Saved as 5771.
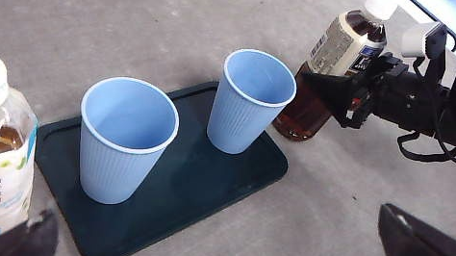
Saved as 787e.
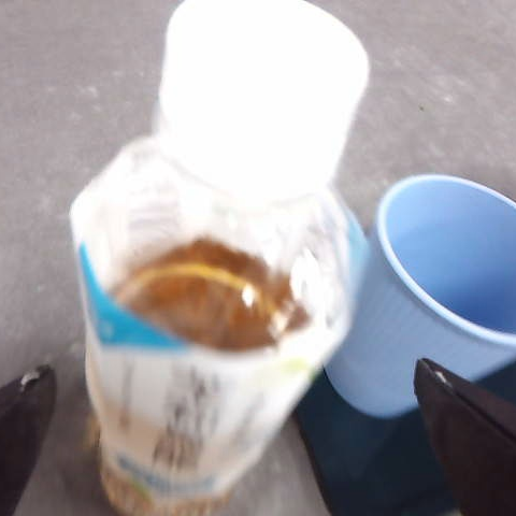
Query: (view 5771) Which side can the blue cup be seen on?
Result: left
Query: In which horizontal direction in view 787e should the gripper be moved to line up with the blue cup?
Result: right
